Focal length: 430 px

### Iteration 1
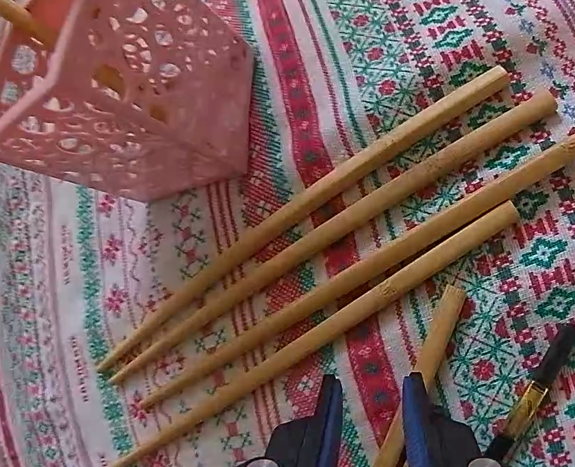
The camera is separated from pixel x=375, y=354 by 145 millimetres.
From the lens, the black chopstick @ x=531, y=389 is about 112 millimetres away.

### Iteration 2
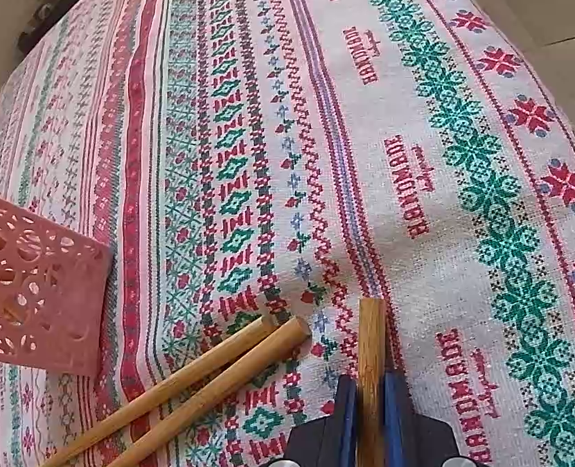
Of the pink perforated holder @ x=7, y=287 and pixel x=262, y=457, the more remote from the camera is the pink perforated holder @ x=7, y=287.
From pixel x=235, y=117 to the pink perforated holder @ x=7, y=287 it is 129 millimetres.
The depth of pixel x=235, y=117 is 196 millimetres.

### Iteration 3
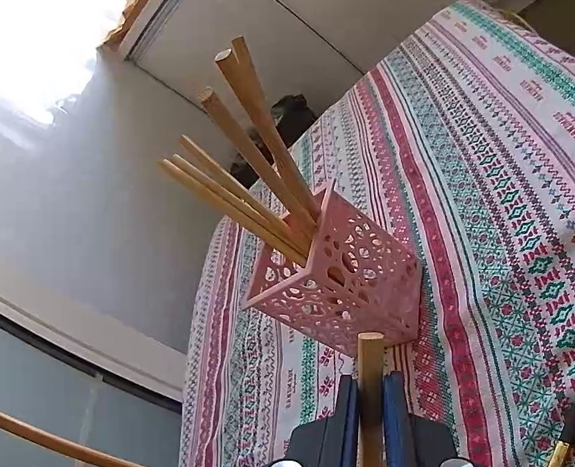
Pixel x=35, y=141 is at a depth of 768 millimetres.
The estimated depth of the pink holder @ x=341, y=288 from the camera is 248 millimetres.
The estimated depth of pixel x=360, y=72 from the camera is 1136 millimetres.
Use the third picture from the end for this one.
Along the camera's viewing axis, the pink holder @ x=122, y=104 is 122 millimetres out.
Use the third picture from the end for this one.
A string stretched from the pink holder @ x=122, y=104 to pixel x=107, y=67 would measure 13 millimetres.
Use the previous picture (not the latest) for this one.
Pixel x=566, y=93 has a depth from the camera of 413 millimetres.
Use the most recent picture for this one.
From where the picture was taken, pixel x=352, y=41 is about 1080 millimetres away.
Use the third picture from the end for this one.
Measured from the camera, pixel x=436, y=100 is 148 millimetres away.
